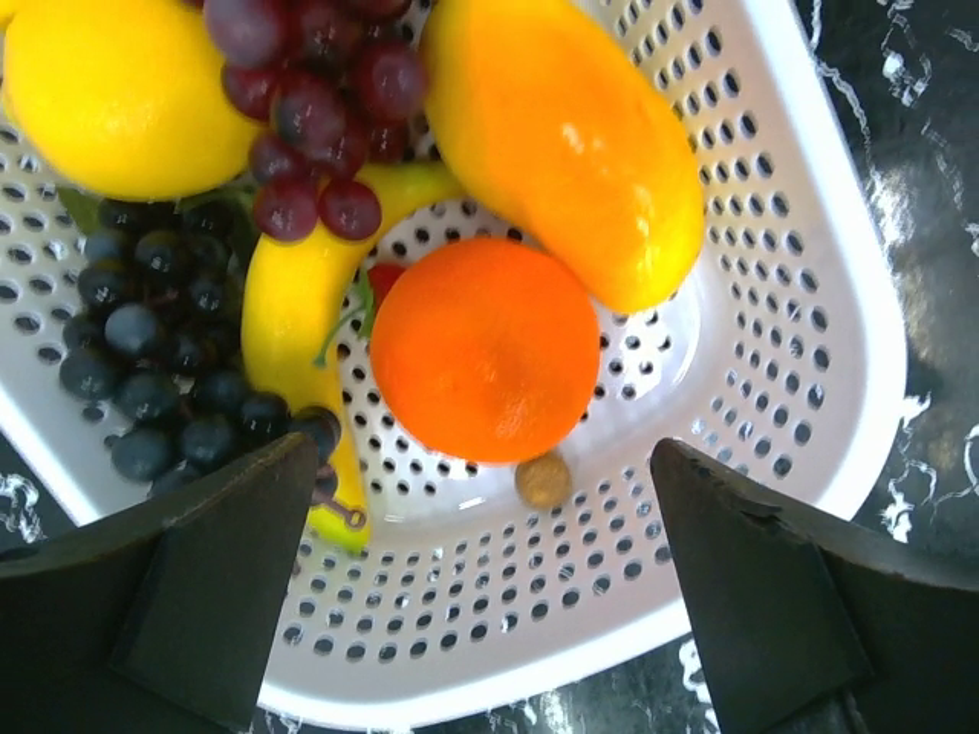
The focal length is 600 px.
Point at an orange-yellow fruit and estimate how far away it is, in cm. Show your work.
Location: (484, 340)
Opposite edges: (378, 317), (594, 382)
Span in pixels = √((594 − 378)² + (382 − 317)²) = 226 px
True span ≈ 7.4 cm
Depth = focal length × true span / span in pixels = 600 × 7.4 / 226 = 19.6 cm
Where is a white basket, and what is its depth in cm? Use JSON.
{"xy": [481, 603], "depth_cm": 22.2}
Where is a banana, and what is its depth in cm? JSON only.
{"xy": [297, 282], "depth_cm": 20.5}
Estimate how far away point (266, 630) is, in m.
0.119
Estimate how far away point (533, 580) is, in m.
0.218
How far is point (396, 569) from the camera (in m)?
0.252
